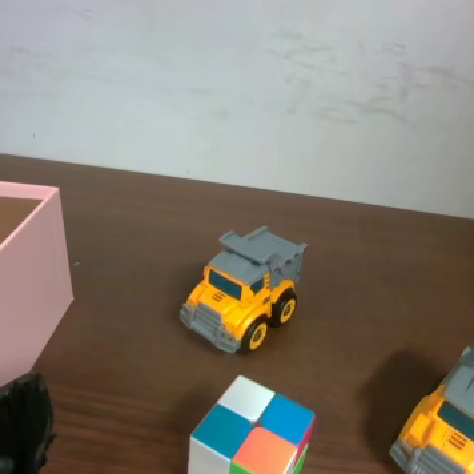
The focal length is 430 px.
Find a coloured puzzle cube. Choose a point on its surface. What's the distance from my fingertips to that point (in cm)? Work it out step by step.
Where the fingertips would meet: pixel (258, 396), depth ≈ 9.5 cm
Coloured puzzle cube: pixel (250, 437), depth ≈ 21.9 cm
Ahead = object depth - fingertip depth = 21.9 - 9.5 = 12.4 cm
Right of the fingertips ≈ -0.4 cm
Down from the fingertips ≈ 6.7 cm
Straight-line distance = √(ahead² + right² + down²) = √(12.4² + (-0.4)² + 6.7²) = 14.1 cm
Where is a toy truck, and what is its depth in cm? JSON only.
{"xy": [241, 301], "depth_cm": 31.8}
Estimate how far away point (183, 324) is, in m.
0.358
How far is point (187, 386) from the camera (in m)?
0.303
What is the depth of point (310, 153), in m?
0.604
